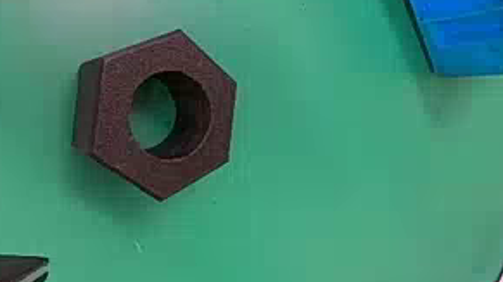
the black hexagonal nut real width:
93 mm
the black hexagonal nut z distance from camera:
213 mm
